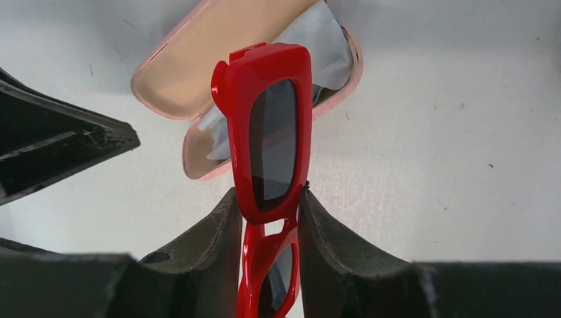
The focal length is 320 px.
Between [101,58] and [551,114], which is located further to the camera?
[101,58]

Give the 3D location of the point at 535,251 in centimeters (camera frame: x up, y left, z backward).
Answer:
(-6.6, -18.2, -22.9)

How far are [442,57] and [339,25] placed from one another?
0.071m

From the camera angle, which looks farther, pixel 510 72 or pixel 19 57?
pixel 19 57

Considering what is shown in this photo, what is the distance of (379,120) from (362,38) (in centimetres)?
5.8

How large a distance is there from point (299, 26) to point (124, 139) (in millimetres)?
143

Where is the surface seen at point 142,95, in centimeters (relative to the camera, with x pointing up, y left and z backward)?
(5.0, 10.8, -24.7)

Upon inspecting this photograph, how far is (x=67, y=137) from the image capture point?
0.194m

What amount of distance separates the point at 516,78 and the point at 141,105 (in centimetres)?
29.5

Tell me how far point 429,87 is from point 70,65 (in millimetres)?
323

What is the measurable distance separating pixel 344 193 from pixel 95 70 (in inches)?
10.14

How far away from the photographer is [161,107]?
10.11 inches

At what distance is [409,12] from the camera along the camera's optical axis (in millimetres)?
206

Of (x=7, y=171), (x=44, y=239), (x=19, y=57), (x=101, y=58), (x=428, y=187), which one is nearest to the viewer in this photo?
(x=7, y=171)

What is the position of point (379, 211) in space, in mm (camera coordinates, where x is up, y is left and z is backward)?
(-42, -79, -256)

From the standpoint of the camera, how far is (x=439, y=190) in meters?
0.236

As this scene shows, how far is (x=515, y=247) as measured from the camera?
0.233 meters

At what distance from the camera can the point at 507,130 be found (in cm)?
21.0

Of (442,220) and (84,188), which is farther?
(84,188)

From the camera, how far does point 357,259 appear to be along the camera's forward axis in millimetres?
72

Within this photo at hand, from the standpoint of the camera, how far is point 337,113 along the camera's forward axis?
242 millimetres

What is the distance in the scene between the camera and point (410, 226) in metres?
0.252

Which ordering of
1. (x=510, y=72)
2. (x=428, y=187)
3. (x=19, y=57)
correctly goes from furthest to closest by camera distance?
(x=19, y=57) → (x=428, y=187) → (x=510, y=72)
